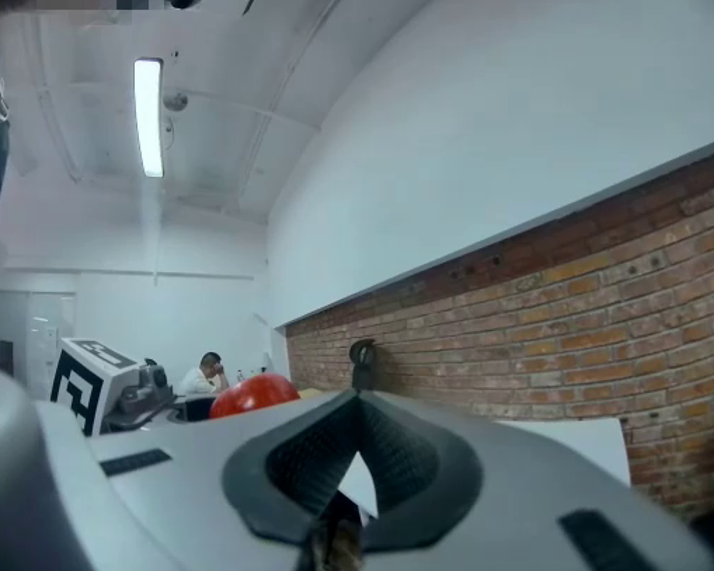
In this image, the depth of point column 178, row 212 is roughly 7 feet.
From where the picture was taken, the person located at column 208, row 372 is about 5 feet away.
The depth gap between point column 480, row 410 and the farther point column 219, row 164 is 4 feet.
